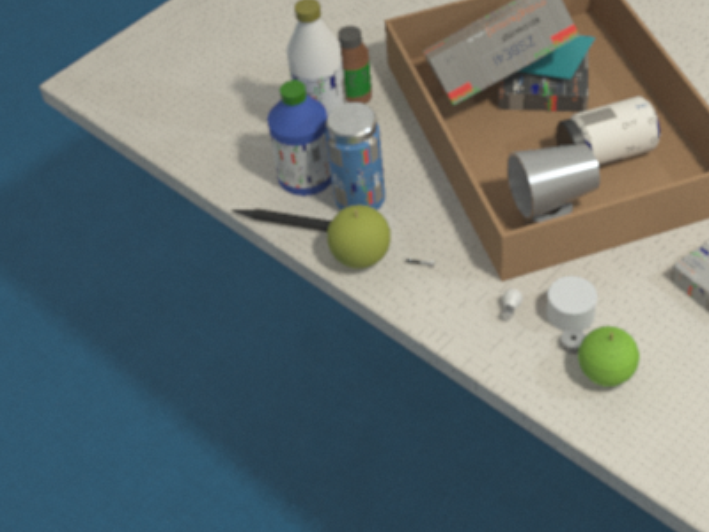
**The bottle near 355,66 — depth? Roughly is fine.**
roughly 5 feet

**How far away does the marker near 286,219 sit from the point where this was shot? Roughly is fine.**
roughly 5 feet

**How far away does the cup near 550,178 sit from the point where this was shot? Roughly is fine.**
roughly 4 feet

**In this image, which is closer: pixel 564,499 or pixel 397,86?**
pixel 397,86

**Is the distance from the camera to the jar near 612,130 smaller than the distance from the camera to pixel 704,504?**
nope

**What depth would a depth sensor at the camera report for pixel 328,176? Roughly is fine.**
roughly 5 feet

